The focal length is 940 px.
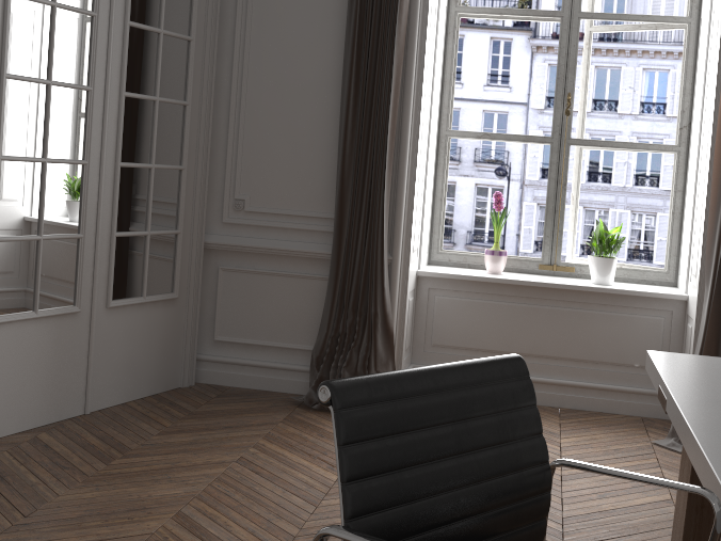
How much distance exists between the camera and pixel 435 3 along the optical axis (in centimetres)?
507

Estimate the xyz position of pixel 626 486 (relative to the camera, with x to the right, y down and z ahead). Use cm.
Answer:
(111, 90, 396)

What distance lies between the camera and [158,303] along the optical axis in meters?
4.88

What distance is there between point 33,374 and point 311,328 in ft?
4.91

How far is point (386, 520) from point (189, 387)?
385 centimetres

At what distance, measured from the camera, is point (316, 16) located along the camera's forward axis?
16.3 ft

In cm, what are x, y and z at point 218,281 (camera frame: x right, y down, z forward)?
(-78, 5, 520)

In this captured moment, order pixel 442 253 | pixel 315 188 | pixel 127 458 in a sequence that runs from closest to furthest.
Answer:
pixel 127 458, pixel 315 188, pixel 442 253

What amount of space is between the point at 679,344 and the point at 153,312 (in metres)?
2.80

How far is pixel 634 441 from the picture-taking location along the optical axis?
4.65 m

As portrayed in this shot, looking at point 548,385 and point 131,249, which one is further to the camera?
point 548,385

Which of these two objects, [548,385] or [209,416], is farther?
[548,385]

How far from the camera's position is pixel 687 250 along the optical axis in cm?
508

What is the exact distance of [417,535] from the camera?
1465mm

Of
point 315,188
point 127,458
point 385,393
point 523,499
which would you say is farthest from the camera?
point 315,188

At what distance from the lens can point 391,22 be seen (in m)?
4.81

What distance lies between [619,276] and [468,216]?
307 cm

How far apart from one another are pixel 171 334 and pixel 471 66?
4370 millimetres

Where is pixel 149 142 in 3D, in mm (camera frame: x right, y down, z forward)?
(-1038, -633, 4668)

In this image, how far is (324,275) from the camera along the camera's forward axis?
5.09 meters

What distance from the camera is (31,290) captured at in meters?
4.12

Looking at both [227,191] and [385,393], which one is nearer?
[385,393]

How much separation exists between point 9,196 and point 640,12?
5906 millimetres
